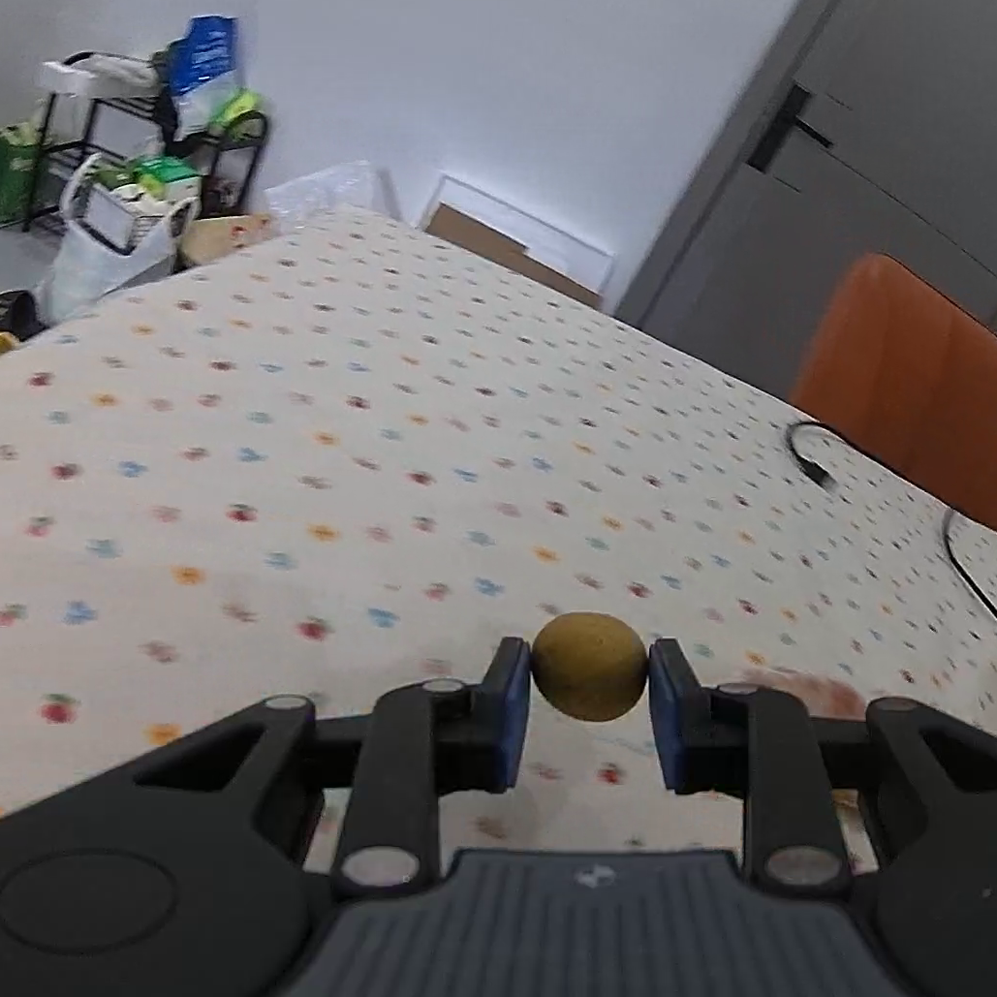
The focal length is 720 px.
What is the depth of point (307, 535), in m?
0.203
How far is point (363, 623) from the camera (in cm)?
18.9
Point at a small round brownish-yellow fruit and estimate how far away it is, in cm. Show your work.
Location: (588, 667)
Endpoints: (589, 612), (589, 722)
Span in pixels = 722 - 612 = 110 px
Physical span ≈ 2.2 cm
Distance from the camera = focal length · physical span / span in pixels = 720 · 2.2 / 110 = 14.4 cm
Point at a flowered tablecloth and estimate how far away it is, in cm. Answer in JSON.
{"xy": [263, 468], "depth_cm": 21.6}
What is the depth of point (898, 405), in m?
0.694
